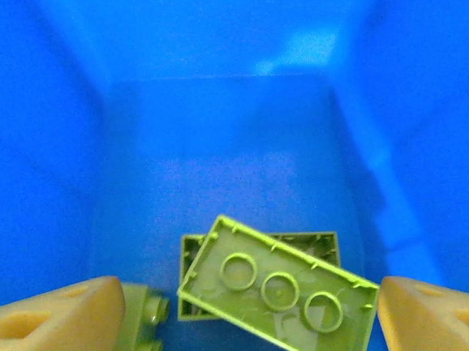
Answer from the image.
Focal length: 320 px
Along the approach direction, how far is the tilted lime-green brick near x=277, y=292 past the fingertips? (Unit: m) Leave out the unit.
0.015
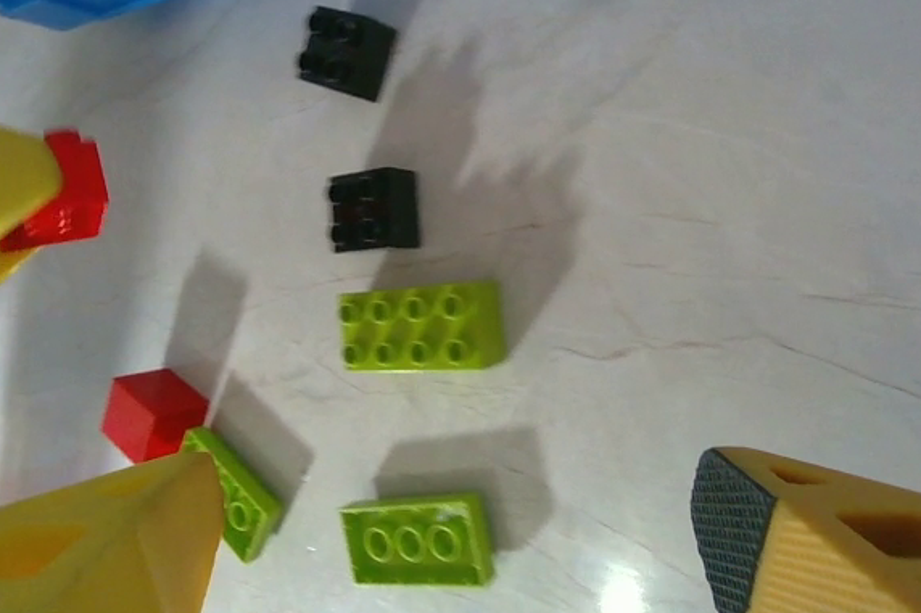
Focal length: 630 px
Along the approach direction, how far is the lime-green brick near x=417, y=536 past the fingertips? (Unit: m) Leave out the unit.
0.102
